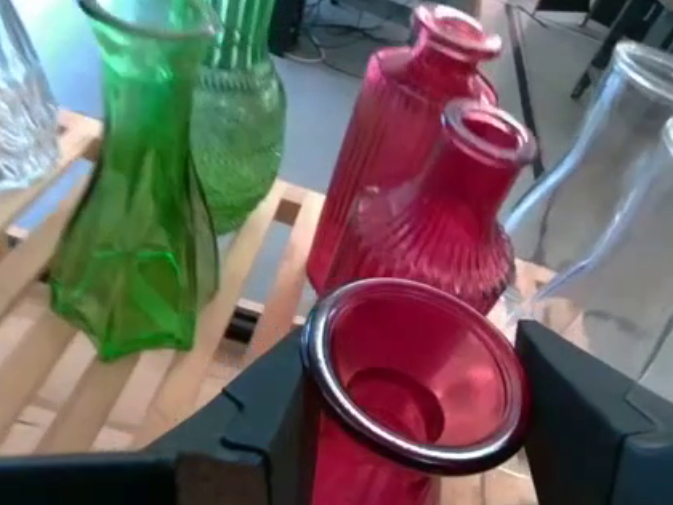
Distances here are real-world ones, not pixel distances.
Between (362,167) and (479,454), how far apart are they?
14.2 cm

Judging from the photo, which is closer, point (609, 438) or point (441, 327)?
point (609, 438)

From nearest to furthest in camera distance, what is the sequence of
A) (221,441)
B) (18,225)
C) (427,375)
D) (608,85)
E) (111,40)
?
(221,441)
(427,375)
(111,40)
(608,85)
(18,225)

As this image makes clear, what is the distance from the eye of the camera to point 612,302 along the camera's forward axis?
0.551ft

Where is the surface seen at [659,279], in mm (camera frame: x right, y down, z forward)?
(100, 8, 154)

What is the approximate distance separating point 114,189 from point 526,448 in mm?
144

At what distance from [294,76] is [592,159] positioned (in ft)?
8.776

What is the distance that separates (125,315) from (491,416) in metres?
0.150

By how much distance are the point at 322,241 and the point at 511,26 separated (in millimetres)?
4897

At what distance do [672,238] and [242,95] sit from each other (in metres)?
0.161

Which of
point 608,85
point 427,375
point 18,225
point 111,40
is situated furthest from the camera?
point 18,225

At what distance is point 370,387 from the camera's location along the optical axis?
10.4 centimetres

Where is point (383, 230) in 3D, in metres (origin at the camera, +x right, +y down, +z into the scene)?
(0.015, -0.007, 0.159)

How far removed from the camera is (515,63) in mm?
3807

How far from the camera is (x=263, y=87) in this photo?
0.219 m

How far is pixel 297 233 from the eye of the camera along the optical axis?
284 mm

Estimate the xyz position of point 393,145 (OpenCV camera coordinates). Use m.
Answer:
(0.022, -0.041, 0.196)

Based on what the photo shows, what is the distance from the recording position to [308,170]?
2147 millimetres

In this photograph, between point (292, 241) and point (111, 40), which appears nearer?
point (111, 40)

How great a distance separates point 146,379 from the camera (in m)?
0.203

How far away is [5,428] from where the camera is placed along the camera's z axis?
178 mm

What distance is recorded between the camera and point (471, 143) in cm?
14.0

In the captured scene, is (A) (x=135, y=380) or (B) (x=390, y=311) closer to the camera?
(B) (x=390, y=311)
